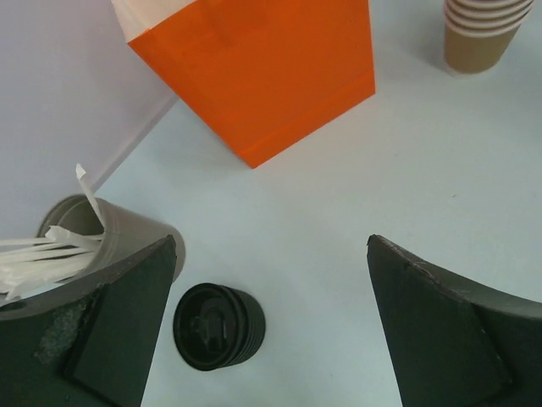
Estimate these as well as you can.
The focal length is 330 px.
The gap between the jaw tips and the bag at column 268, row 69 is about 24 centimetres.
